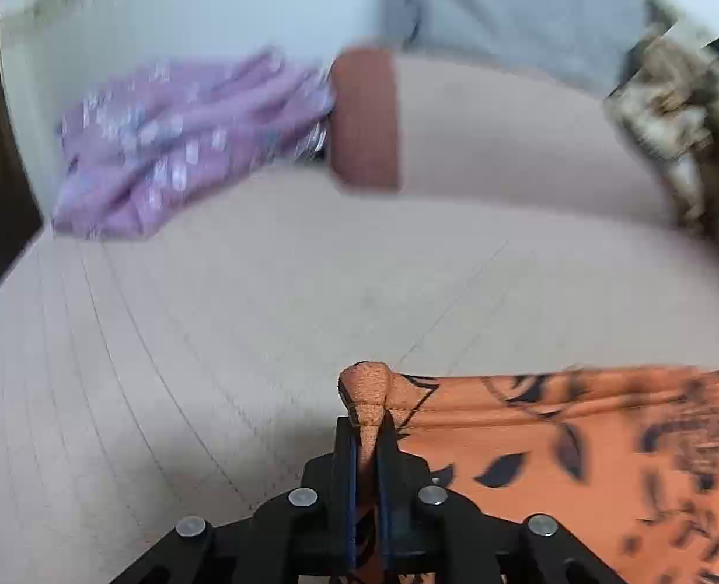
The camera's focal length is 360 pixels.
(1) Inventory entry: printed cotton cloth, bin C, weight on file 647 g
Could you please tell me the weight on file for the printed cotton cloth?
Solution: 647 g
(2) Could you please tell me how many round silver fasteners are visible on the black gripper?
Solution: Four
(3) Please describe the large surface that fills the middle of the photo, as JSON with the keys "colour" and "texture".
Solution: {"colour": "pale pinkish grey", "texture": "fabric-like with stitched lines"}
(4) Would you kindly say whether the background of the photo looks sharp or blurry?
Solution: Blurry
(5) Figure out the depth difference between the purple flowered garment seen at (174, 136) and the closer pink quilted sofa seat seen at (185, 341)
Solution: About 0.139 m further away.
